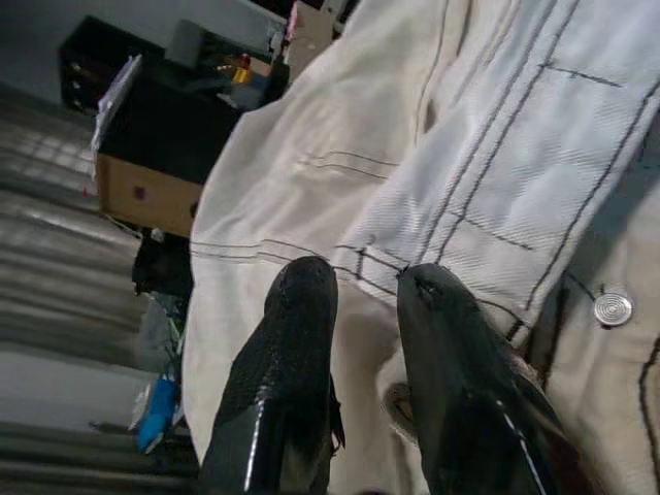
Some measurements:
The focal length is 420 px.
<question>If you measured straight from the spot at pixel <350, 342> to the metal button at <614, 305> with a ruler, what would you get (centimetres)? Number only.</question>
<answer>6</answer>
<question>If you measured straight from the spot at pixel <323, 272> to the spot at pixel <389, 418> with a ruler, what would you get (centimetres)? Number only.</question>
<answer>4</answer>
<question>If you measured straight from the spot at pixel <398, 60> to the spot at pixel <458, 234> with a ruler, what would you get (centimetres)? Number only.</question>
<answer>13</answer>
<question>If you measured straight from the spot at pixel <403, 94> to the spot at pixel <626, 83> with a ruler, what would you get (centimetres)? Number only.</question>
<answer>11</answer>
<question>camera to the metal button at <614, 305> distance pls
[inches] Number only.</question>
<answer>4</answer>
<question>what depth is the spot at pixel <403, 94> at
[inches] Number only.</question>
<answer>8</answer>
